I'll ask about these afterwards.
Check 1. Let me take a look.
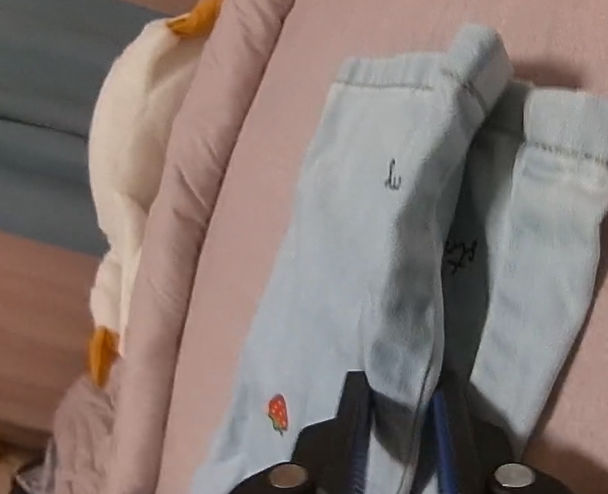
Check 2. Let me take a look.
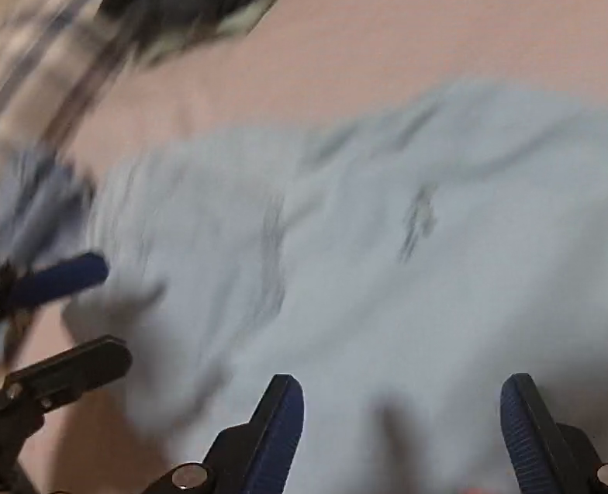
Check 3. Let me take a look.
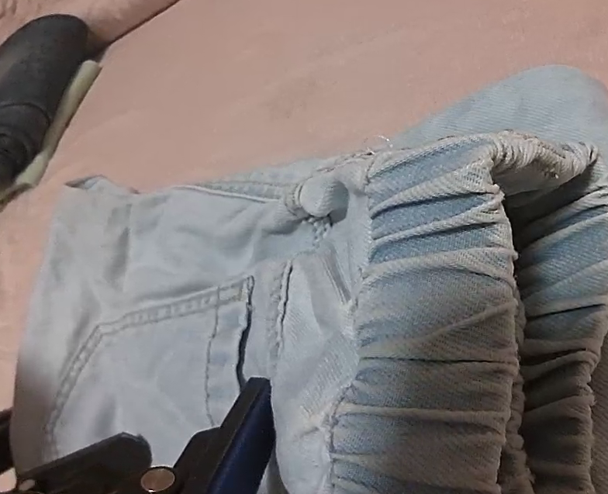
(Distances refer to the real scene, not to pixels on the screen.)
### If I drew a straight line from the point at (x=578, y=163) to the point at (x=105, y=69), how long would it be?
approx. 56.3 centimeters

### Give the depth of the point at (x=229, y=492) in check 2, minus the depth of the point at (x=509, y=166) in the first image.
-3.0 centimeters

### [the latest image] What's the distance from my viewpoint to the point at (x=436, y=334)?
approx. 7.5 centimeters

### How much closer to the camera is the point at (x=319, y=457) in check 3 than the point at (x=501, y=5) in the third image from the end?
4.0 centimeters

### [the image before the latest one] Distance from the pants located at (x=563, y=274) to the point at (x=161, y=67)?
approx. 48.8 centimeters

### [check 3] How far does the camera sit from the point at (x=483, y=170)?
approx. 7.7 centimeters

